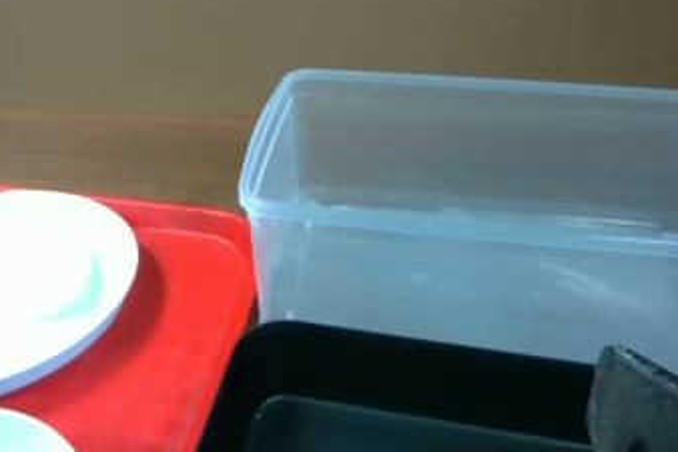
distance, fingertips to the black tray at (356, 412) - 24.4 cm
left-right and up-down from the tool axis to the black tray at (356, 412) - right by 3.7 cm and down by 18.1 cm
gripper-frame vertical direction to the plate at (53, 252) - down
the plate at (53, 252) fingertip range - 35.9 cm
